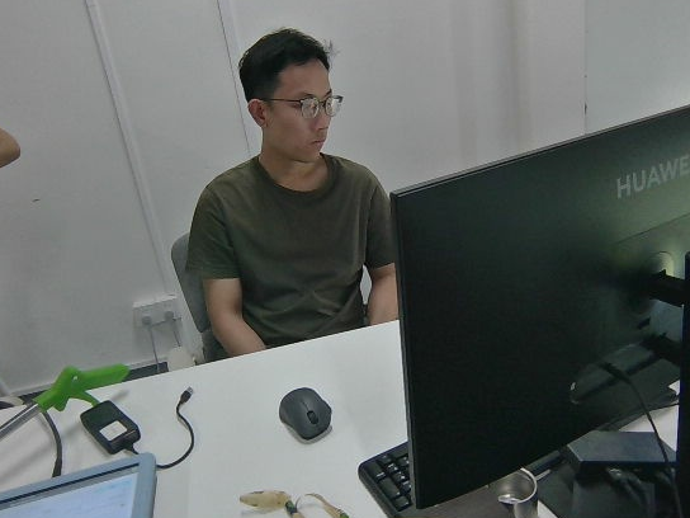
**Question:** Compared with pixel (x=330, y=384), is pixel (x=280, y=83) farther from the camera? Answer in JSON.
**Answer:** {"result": true}

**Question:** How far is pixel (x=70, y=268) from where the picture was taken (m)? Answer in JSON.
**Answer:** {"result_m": 2.23}

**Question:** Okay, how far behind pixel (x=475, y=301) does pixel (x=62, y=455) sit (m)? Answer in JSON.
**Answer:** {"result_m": 0.45}

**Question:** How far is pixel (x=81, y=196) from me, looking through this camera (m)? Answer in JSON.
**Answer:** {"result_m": 2.14}

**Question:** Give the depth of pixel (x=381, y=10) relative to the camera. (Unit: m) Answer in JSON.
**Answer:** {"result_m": 2.12}

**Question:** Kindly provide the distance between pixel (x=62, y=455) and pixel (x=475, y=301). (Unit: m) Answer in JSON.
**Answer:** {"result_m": 0.75}

